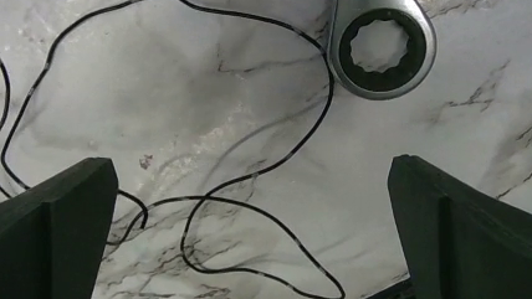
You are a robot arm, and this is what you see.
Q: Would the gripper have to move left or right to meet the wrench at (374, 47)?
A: Right
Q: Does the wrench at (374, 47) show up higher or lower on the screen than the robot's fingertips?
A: Higher
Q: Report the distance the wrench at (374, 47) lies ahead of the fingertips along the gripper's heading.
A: Approximately 4.5 centimetres
